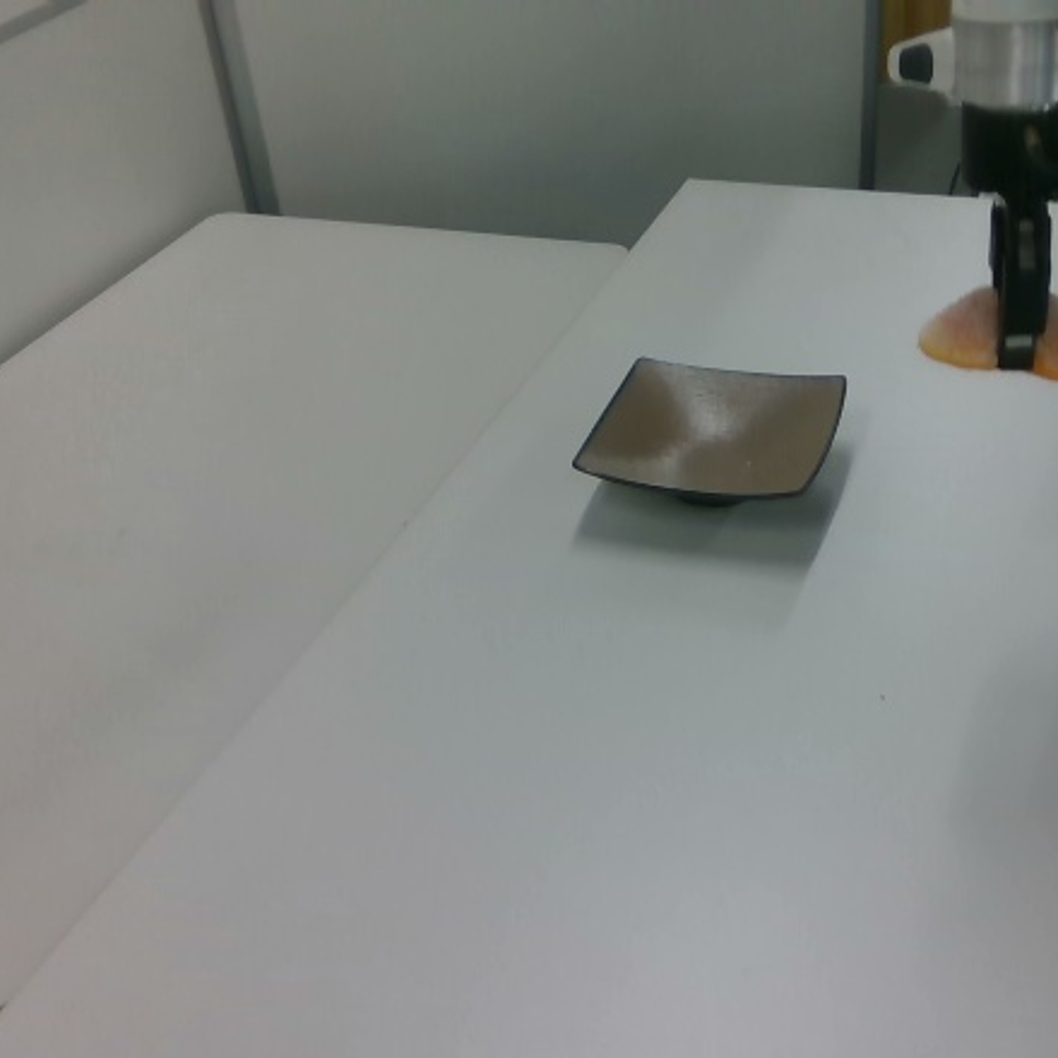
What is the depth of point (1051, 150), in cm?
87.5
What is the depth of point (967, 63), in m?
0.86
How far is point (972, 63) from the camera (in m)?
0.86
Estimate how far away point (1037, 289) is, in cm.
90.0
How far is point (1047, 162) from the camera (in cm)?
87.8
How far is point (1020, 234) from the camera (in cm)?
90.0
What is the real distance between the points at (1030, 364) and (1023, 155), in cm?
14.9
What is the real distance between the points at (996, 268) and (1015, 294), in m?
0.04
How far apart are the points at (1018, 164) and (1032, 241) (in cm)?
4.7
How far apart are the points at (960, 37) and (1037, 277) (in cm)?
14.9
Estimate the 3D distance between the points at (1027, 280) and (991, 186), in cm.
6.2
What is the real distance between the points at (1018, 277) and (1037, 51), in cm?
13.0
